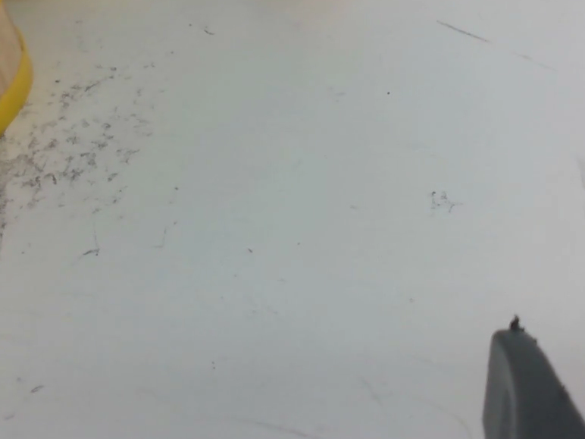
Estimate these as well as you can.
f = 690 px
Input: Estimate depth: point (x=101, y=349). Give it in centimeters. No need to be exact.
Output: approximately 27 centimeters
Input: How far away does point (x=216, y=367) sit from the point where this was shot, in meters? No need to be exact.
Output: approximately 0.26 meters
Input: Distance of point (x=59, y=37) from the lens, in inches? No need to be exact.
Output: approximately 18 inches
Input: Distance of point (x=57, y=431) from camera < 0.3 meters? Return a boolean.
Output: true
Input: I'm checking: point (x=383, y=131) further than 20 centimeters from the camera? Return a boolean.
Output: true
